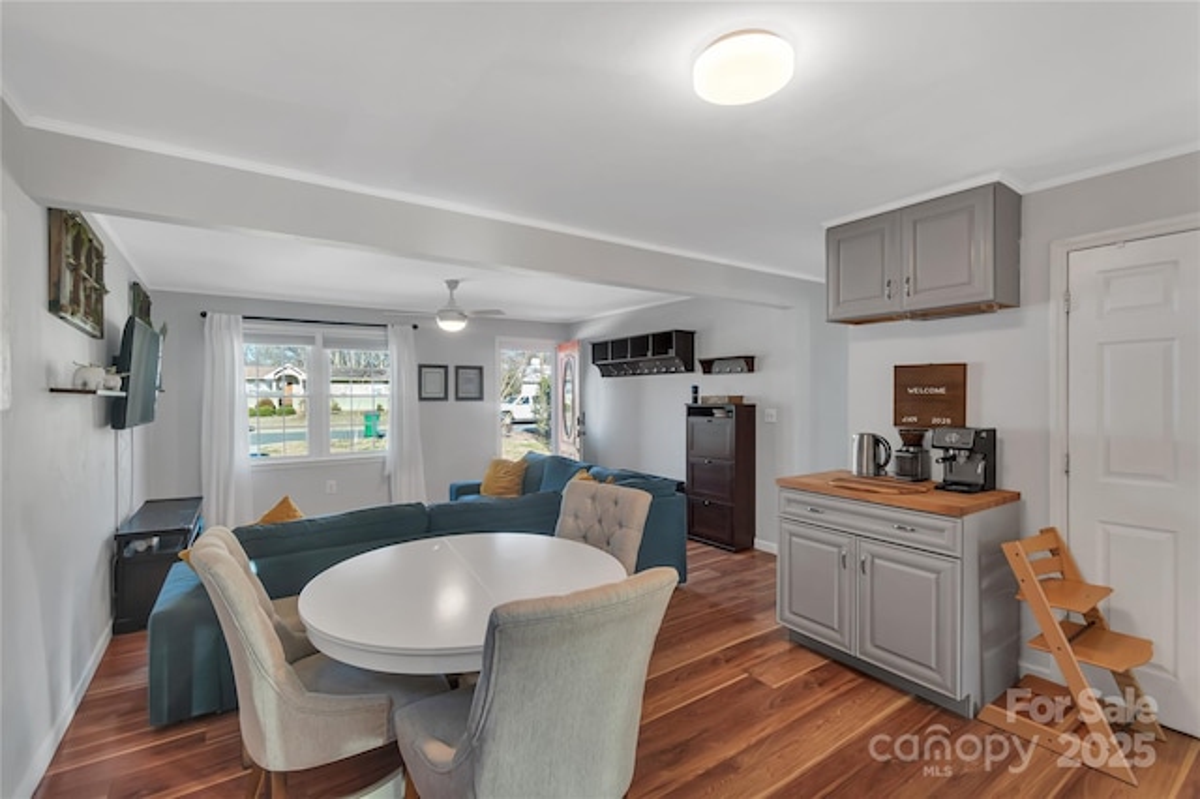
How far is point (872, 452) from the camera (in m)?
3.090
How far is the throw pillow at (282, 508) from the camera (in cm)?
299.4
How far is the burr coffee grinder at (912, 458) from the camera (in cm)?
298.6
